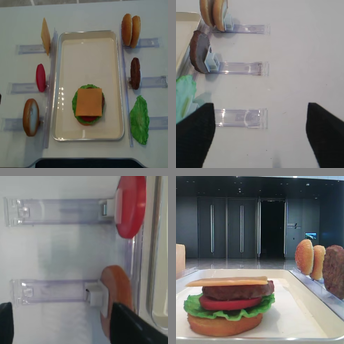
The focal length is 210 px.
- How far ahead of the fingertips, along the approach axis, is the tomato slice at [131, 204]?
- Something like 12.3cm.
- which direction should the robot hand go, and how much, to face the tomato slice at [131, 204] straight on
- The move is 7.5cm right and 4.8cm up.
